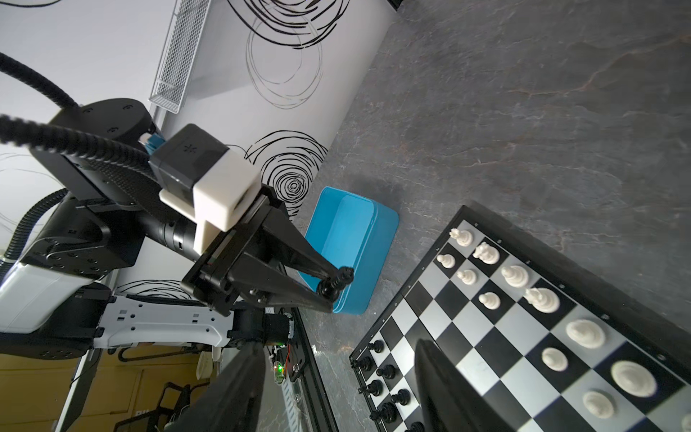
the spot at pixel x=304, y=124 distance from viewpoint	684 mm
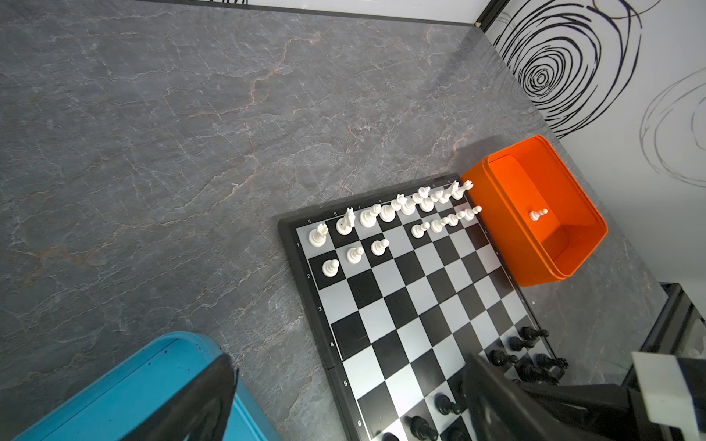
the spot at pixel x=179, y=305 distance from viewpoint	214 mm
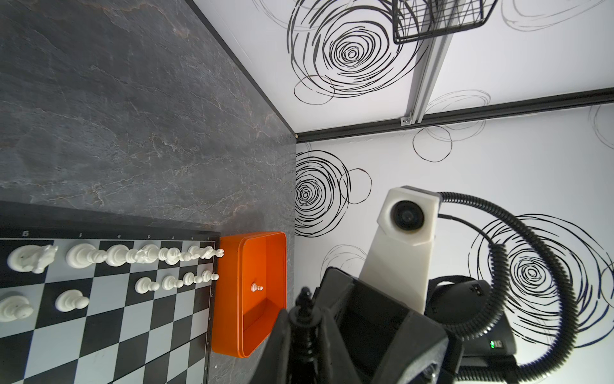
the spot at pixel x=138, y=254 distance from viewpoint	202 mm
